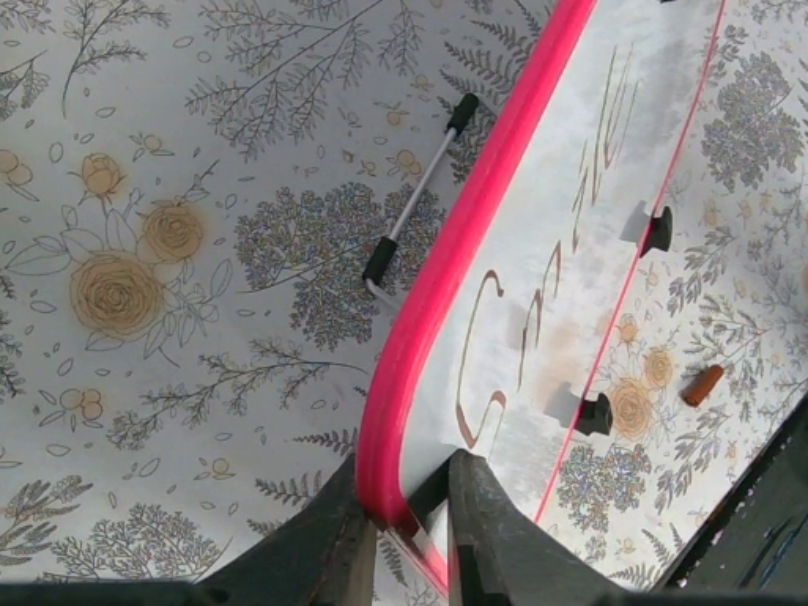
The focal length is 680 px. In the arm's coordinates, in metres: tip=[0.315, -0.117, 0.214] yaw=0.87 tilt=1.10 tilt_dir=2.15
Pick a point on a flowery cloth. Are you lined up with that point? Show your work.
Flowery cloth: at (172, 148)
Where the gripper would land if lowered vertically: (220, 478)
Error right in the picture ≈ -0.033 m
Error up in the picture ≈ 0.158 m
Picture right, in the arm's axes = (cos(yaw), sin(yaw)) = (cos(0.87), sin(0.87)) = (0.645, 0.764)
Picture up, in the arm's axes = (-sin(yaw), cos(yaw)) = (-0.764, 0.645)
Move = error right × picture right + error up × picture up = -0.033 × (0.645, 0.764) + 0.158 × (-0.764, 0.645) = (-0.142, 0.077) m
Target = tip + move = (0.315, -0.117) + (-0.142, 0.077) = (0.173, -0.040) m
Length of the move = √((-0.142)² + 0.077²) = 0.162 m
Lined up (within 0.02 m)? 0.162 ≥ 0.02, so no
